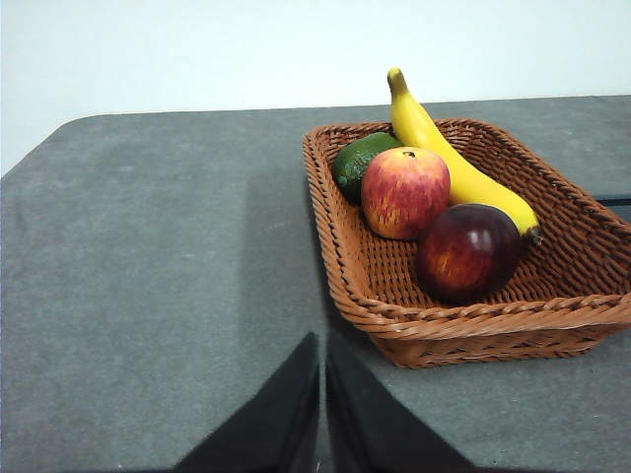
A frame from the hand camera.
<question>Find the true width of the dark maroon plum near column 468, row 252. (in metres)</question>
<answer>0.057 metres</answer>
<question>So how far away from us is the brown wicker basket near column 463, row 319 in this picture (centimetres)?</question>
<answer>21.5 centimetres</answer>
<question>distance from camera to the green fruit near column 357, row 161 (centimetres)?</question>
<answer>39.2 centimetres</answer>
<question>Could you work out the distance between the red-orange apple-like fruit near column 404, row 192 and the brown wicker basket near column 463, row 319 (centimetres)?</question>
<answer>13.6 centimetres</answer>
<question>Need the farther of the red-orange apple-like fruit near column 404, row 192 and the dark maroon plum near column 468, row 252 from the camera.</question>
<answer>the red-orange apple-like fruit</answer>
